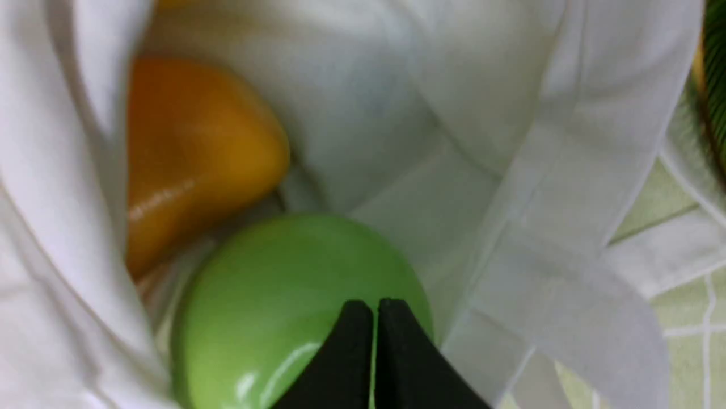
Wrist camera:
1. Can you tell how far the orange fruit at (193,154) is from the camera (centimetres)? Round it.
I'd estimate 14 centimetres.
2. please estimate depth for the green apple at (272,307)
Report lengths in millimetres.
Close to 132 millimetres.
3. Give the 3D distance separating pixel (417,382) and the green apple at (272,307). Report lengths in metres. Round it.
That's roughly 0.06 metres.
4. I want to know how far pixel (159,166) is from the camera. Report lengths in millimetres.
136 millimetres, roughly.
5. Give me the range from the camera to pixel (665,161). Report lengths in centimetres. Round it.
I'd say 20 centimetres.
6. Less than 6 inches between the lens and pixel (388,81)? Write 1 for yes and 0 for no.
0
